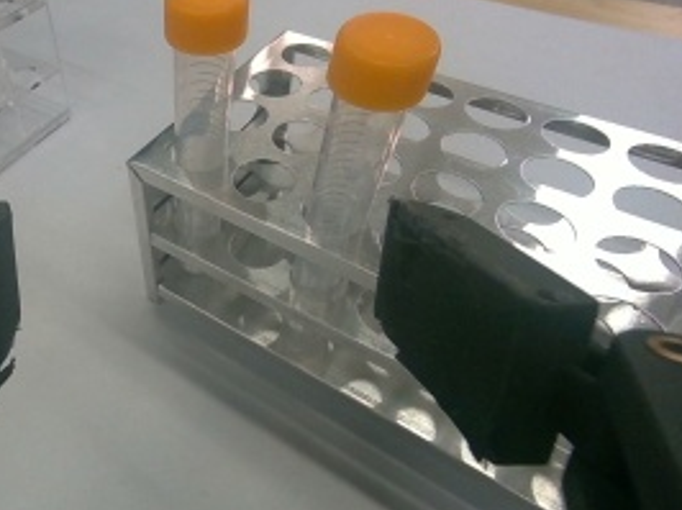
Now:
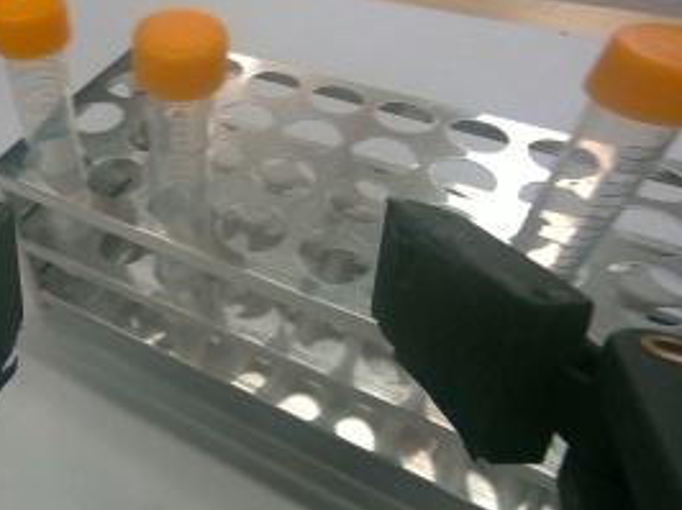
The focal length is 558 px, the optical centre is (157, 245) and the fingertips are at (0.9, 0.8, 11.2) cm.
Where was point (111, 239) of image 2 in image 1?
[253, 241]
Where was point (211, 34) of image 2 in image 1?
[425, 43]
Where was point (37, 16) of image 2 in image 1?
[219, 11]
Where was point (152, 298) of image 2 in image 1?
[278, 301]
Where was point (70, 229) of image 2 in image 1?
[202, 226]
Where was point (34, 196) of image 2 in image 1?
[174, 190]
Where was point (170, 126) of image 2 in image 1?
[339, 133]
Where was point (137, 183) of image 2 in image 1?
[284, 186]
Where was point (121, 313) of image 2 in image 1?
[236, 312]
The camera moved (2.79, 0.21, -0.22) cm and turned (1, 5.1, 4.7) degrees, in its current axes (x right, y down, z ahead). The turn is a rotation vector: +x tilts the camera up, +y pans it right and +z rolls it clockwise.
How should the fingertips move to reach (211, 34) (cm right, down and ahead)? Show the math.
Same point in image 1: (425, 43)
Lens distortion: small
Without the rotation = (425, 43) rotated by (-1, -5.1, -4.7) degrees = (349, 43)
Disparity in x = 349 - 211 = 138 px
Pixels from centre = 349 - 157 = 192 px
Depth = (focal length · move right - pixels from centre · move ahead) / disparity = (558 · 2.79 - 192 · (-0.22)) / 138 = (1556.82 - (-42.24)) / 138 = 1599.06 / 138 = 11.6 cm
Right of the camera = (x - centre x) · depth / focal length = (211 - 157) · 11.6 / 558 = 1.1 cm
Down from the camera = (y - centre y) · depth / focal length = (34 - 245) · 11.6 / 558 = -4.4 cm
Offset = (right, down, depth) - fingertips = (1.1, -4.4, 11.6) - (0.9, 0.8, 11.2) = (0.2, -5.2, 0.4) cm
Between the fingers? no
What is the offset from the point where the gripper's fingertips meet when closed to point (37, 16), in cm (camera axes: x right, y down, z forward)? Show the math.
Same point in image 1: (219, 11)
Lens distortion: small
Without the rotation = (219, 11) rotated by (-1, -5.1, -4.7) degrees = (150, 21)
Disparity in x = 150 - 37 = 113 px
Pixels from centre = 150 - 157 = -7 px
Depth = (focal length · move right - pixels from centre · move ahead) / disparity = (558 · 2.79 - (-7) · (-0.22)) / 113 = (1556.82 - 1.54) / 113 = 1555.28 / 113 = 13.8 cm
Right of the camera = (x - centre x) · depth / focal length = (37 - 157) · 13.8 / 558 = -3.0 cm
Down from the camera = (y - centre y) · depth / focal length = (16 - 245) · 13.8 / 558 = -5.7 cm
Offset = (right, down, depth) - fingertips = (-3.0, -5.7, 13.8) - (0.9, 0.8, 11.2) = (-3.9, -6.5, 2.6) cm
Between the fingers? no
